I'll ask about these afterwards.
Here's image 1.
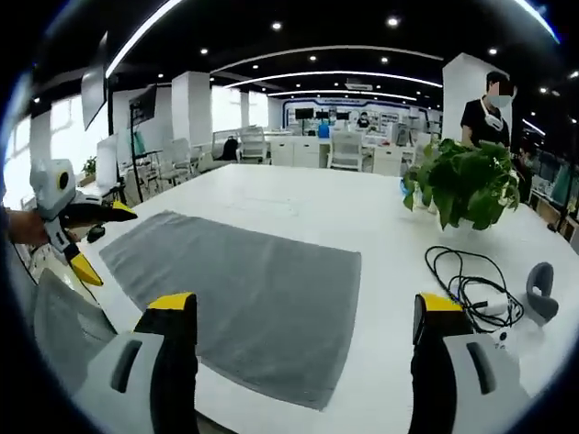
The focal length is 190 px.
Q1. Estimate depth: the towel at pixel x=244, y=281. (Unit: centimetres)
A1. I'd say 36.1 cm.

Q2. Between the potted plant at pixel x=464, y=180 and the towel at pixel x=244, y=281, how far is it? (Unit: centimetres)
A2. Just about 53.9 cm.

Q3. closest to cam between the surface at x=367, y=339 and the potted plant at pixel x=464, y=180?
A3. The surface at x=367, y=339, I think.

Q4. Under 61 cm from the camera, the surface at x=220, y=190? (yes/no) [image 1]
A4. no

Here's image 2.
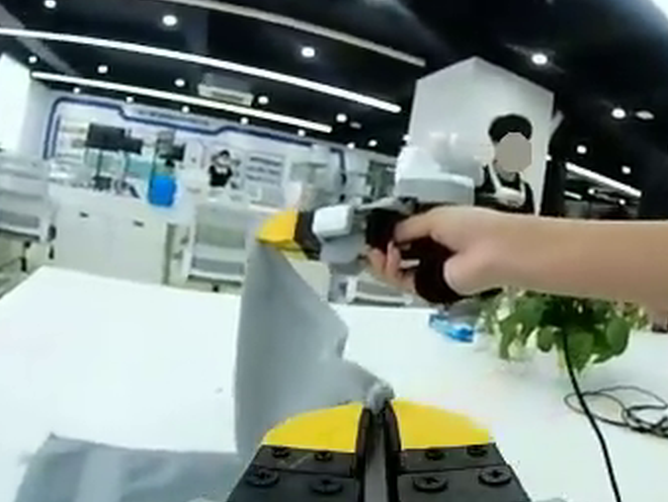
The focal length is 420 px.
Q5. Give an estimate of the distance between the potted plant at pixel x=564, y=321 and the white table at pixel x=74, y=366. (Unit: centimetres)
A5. About 94.2 cm.

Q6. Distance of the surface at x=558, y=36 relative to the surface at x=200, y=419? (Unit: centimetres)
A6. ~377.9 cm

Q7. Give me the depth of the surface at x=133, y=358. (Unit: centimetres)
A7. 66.7 cm from the camera.

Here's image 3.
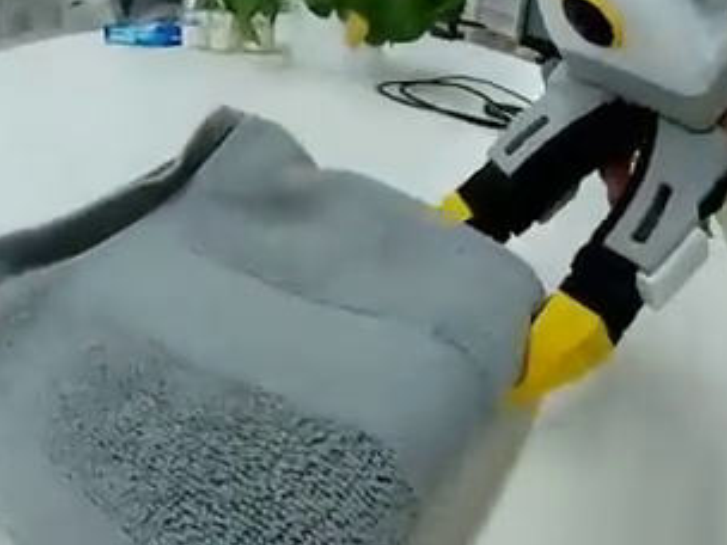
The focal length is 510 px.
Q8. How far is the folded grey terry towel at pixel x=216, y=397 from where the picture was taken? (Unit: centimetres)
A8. Its depth is about 11.2 cm.

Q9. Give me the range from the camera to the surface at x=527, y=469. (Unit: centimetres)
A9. 17.0 cm or so.

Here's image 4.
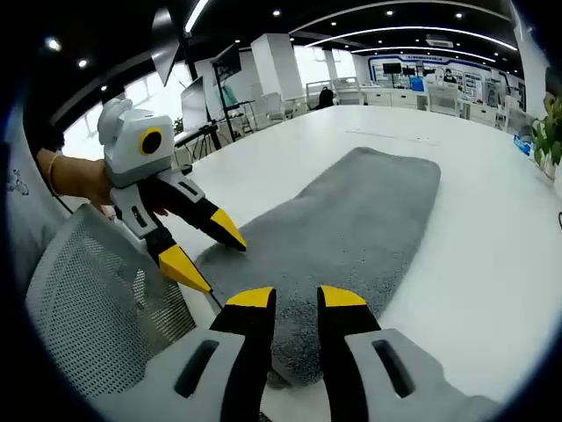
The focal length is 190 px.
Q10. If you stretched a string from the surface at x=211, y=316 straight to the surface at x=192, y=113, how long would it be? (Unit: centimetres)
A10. Roughly 94.8 cm in a straight line.

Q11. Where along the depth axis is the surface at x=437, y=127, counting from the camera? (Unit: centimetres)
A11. Roughly 47.5 cm.

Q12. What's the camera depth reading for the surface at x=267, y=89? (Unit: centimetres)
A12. That's 399.8 cm.

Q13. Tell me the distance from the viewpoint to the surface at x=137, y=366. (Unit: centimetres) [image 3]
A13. Roughly 11.7 cm from the viewpoint.

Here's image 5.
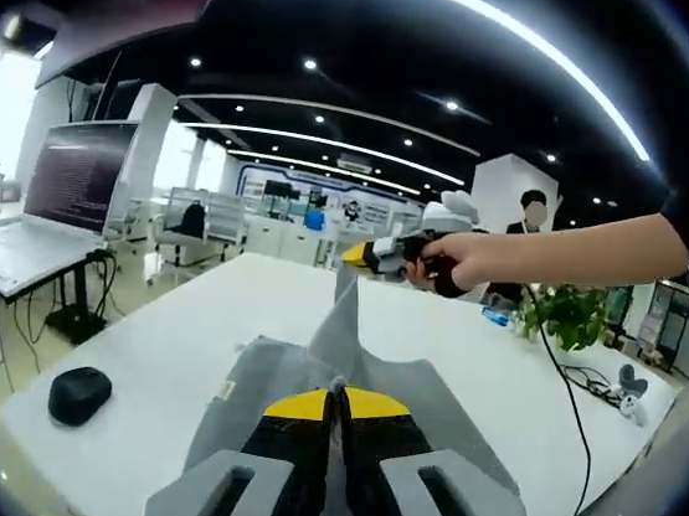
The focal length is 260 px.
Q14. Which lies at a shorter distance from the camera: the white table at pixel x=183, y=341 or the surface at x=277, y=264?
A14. It looks like the white table at pixel x=183, y=341 is nearer.

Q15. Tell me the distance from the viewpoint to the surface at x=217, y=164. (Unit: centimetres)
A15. About 504.2 cm from the camera.

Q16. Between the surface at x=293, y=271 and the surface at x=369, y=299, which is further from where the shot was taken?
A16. The surface at x=293, y=271 is more distant.

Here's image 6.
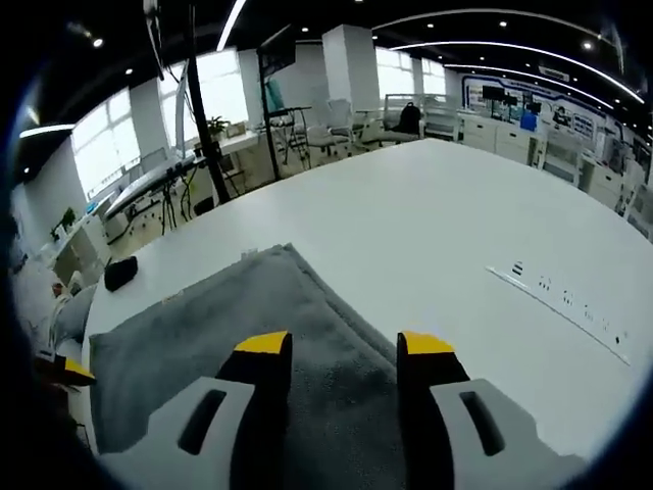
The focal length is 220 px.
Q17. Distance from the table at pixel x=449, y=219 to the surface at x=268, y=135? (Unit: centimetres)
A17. I get 159.9 cm.

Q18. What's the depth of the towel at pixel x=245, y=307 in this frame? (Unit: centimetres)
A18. Roughly 19.7 cm from the viewpoint.

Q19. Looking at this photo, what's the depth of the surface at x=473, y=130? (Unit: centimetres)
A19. Roughly 182.5 cm from the viewpoint.

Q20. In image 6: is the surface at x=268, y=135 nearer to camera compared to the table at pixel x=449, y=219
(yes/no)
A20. no

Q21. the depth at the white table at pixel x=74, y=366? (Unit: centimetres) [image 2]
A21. Around 56.7 cm.

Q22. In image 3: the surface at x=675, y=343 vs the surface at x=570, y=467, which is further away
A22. The surface at x=675, y=343 is further.

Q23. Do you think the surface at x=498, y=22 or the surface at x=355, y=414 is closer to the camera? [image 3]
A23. The surface at x=355, y=414 is closest.

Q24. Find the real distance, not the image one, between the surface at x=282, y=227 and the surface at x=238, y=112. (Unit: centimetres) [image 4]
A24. roughly 255.1 cm

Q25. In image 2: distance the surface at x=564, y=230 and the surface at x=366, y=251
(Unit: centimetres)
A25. Best guess: 14.6 cm.

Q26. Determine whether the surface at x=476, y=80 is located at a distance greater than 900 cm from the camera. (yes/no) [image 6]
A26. no

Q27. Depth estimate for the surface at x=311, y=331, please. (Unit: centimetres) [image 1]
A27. Close to 25.9 cm.

